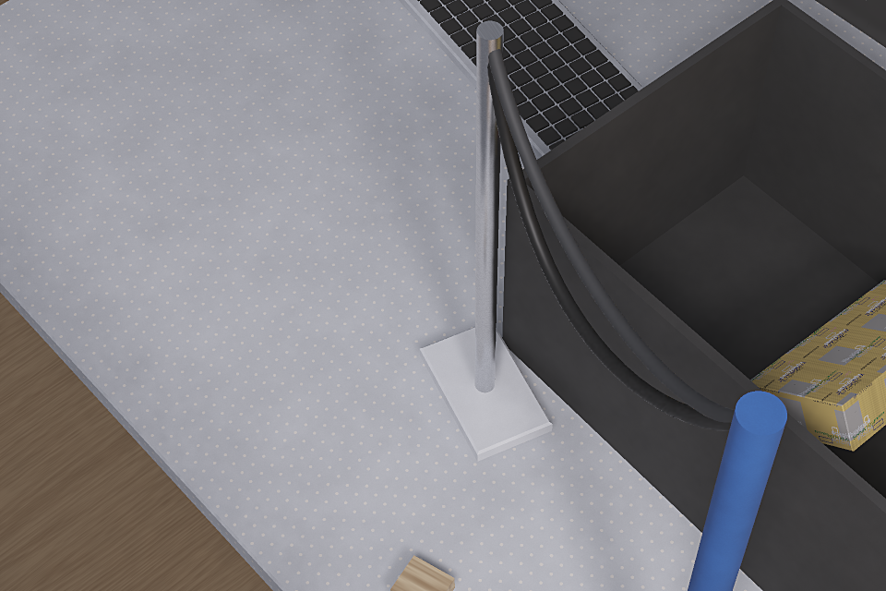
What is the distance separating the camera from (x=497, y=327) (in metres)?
1.376

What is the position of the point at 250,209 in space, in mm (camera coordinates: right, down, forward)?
(-177, -80, 1456)

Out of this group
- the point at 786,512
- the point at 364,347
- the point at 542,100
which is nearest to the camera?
the point at 786,512

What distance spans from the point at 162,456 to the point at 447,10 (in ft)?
1.807

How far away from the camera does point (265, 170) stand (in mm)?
1483

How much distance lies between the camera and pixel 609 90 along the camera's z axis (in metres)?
1.512

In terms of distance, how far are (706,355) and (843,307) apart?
1.088 ft

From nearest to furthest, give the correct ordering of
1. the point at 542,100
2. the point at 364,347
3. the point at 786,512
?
the point at 786,512
the point at 364,347
the point at 542,100

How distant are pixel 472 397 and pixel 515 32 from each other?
42.5 centimetres

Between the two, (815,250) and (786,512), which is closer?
(786,512)

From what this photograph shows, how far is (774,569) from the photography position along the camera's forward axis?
1193 millimetres

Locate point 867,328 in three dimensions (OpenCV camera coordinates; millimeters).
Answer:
(330, 25, 1229)

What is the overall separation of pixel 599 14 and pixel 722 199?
26.3 centimetres

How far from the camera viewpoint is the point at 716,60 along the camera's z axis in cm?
127.6

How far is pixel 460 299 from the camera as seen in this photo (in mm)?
1394

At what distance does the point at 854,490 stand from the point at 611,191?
36.4 centimetres

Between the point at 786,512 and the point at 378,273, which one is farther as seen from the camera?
the point at 378,273

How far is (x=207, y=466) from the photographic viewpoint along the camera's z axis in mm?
1300

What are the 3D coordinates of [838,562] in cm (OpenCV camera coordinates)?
(27.7, 18.7, 110.8)

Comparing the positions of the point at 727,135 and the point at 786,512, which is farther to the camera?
the point at 727,135

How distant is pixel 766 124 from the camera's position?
1.396m

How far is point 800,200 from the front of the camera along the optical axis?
1.419 meters

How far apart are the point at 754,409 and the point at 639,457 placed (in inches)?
18.56
